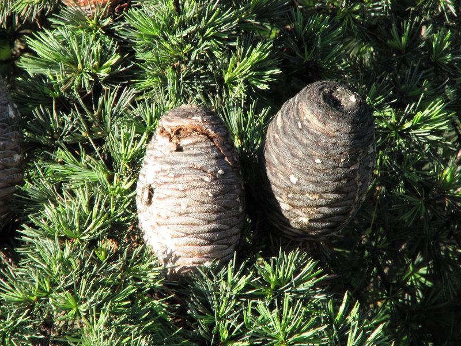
The real width of the damaged cone with hole seen at [191, 190] is roughly 2.1 inches.
The depth of the damaged cone with hole seen at [191, 190] is 12.6 inches.
The object referred to as the damaged cone with hole seen at [191, 190] is roughly 3.2 inches long.
